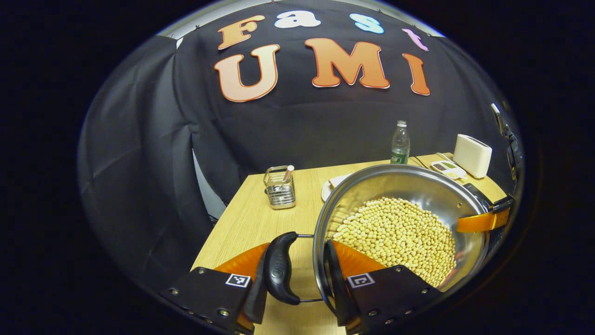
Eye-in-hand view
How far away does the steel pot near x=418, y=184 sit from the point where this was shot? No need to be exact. 184 mm
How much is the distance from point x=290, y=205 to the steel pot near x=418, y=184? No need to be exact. 231 mm
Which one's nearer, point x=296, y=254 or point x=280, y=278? Point x=280, y=278
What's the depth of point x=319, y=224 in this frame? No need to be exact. 133 mm
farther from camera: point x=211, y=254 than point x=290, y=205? No
